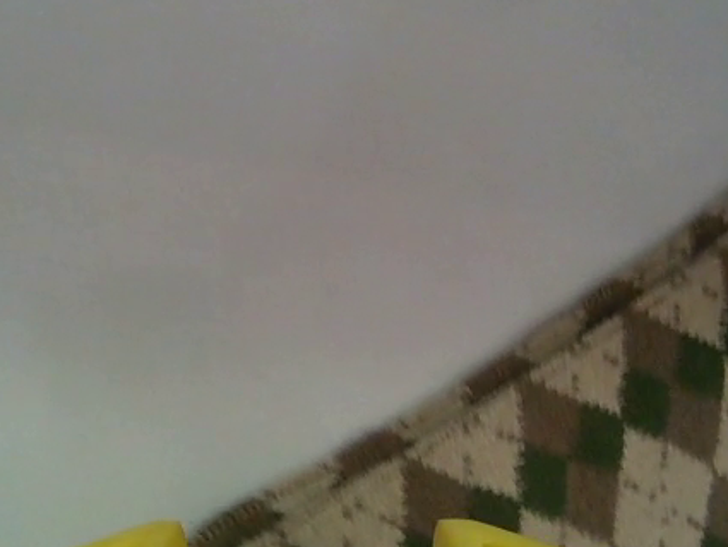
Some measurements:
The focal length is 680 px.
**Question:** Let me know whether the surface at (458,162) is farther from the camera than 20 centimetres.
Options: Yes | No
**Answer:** No

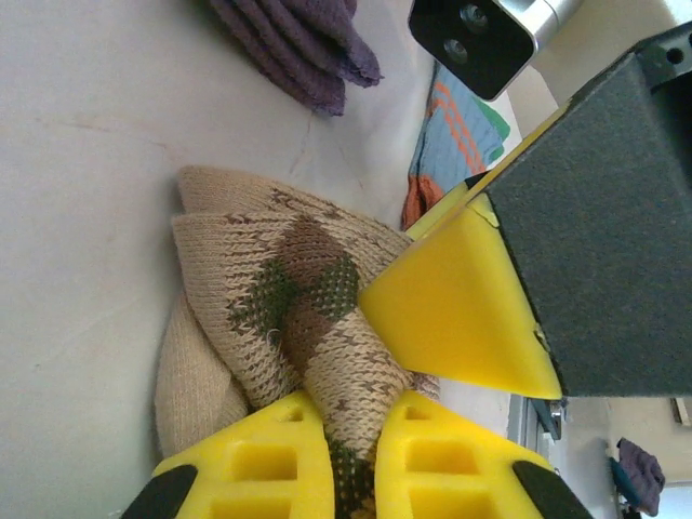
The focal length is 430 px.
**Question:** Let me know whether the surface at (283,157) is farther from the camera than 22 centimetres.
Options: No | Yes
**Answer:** No

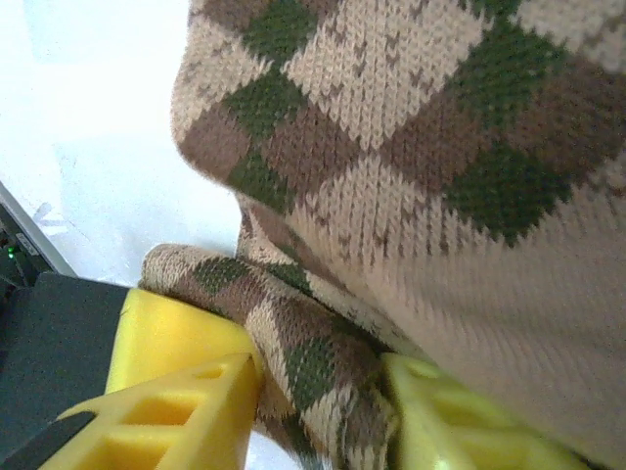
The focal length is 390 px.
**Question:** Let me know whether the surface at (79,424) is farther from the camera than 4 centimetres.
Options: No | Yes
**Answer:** Yes

